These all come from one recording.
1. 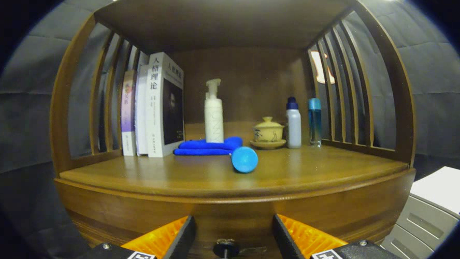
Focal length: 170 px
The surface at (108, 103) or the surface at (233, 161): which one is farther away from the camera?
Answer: the surface at (108, 103)
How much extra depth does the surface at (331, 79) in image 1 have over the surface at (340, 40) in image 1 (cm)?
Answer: 8.7 cm
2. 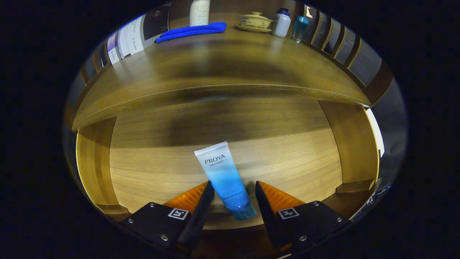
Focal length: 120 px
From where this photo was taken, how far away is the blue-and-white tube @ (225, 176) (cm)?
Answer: 12.5 cm
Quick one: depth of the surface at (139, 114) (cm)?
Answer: 16.7 cm
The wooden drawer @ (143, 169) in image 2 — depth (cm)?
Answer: 13.8 cm
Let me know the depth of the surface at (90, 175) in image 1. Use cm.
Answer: 17.3 cm
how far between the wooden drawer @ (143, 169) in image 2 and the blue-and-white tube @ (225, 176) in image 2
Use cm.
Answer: 13.1 cm
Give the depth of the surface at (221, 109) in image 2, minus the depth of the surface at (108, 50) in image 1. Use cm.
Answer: -9.1 cm
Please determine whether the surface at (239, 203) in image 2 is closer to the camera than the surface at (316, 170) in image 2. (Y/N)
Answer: Y
